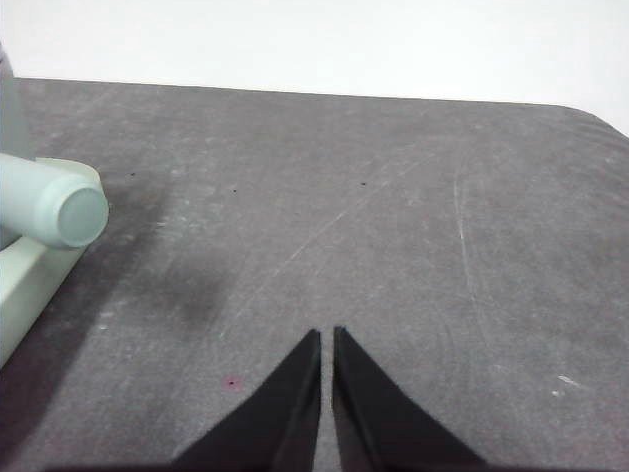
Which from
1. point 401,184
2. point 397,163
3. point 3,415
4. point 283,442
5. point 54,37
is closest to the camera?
point 283,442

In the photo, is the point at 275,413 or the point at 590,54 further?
the point at 590,54

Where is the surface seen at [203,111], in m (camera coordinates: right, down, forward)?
(-0.142, -0.160, 0.584)

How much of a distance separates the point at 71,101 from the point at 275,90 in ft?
0.89

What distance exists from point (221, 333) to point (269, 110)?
0.40 meters

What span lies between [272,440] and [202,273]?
0.26 m

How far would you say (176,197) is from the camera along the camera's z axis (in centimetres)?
40.4

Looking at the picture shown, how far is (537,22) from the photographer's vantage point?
607 mm

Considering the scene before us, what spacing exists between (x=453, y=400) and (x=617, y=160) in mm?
428

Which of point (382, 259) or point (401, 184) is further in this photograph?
point (401, 184)

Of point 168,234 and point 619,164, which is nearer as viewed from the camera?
point 168,234

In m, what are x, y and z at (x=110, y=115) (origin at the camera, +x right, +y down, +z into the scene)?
(-0.247, -0.146, 0.556)

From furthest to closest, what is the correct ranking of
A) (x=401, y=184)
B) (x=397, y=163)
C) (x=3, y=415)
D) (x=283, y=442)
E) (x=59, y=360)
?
1. (x=397, y=163)
2. (x=401, y=184)
3. (x=59, y=360)
4. (x=3, y=415)
5. (x=283, y=442)

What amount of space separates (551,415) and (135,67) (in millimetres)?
661

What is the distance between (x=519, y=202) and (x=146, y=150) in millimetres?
379

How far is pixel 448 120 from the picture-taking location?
60.1cm

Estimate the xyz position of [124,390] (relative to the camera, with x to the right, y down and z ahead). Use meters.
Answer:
(-0.099, 0.081, 0.240)

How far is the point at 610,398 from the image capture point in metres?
0.25

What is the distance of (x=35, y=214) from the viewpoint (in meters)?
0.17

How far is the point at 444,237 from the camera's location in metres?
0.37

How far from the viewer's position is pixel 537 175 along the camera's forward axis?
473mm

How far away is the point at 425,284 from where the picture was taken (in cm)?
32.1

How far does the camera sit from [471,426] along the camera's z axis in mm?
230
